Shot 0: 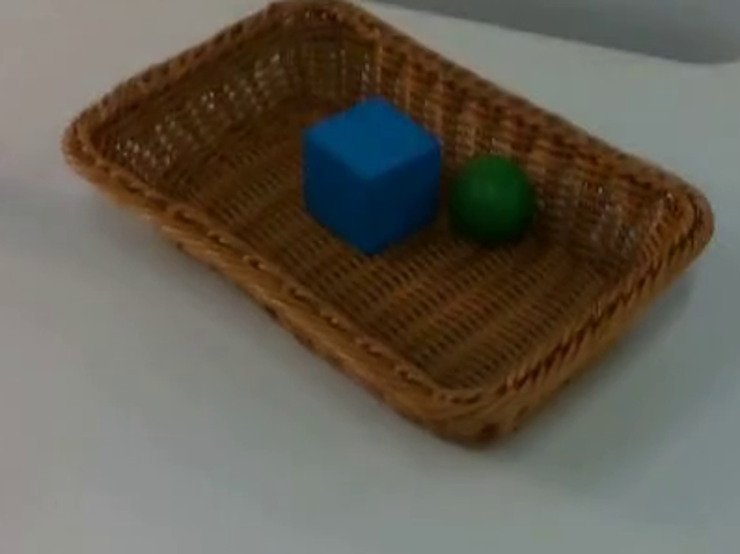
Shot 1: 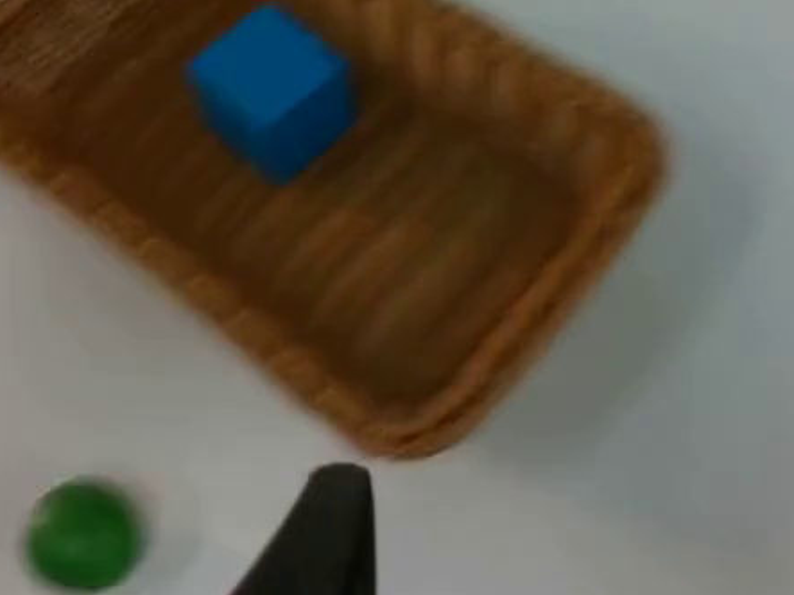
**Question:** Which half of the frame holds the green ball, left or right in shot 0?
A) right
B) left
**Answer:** A)

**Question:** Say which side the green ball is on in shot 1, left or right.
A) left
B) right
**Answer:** A)

